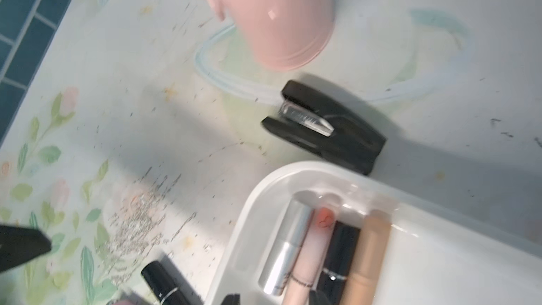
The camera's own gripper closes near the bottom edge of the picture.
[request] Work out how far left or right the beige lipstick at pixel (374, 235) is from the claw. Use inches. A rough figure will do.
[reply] Seen from the wrist camera, the beige lipstick at pixel (374, 235) is offset from the fingertips by 3 inches to the right.
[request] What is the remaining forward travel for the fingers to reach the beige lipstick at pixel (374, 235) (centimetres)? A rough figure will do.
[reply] Ignoring sideways offset, the beige lipstick at pixel (374, 235) is ahead of the fingertips along the gripper's axis by 8 centimetres.
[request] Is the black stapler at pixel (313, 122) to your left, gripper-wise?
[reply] no
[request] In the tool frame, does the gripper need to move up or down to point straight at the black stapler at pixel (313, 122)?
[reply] For pointing at the black stapler at pixel (313, 122), the required vertical shift in the gripper's own frame is up.
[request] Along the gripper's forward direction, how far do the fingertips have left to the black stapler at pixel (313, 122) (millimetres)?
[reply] Moving straight along its axis, the tool tip reaches the level of the black stapler at pixel (313, 122) after 138 millimetres.
